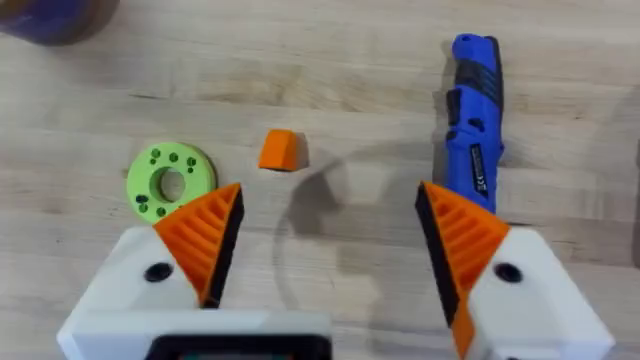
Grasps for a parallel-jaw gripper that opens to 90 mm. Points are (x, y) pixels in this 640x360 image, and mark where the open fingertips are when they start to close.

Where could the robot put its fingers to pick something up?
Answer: [[434, 121], [504, 125]]

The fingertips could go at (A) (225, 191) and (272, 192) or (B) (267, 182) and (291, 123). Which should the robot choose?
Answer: B

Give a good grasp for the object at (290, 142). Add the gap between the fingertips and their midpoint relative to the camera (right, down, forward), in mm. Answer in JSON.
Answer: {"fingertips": [[255, 148], [302, 149]], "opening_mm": 44, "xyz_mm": [-41, -23, 333]}

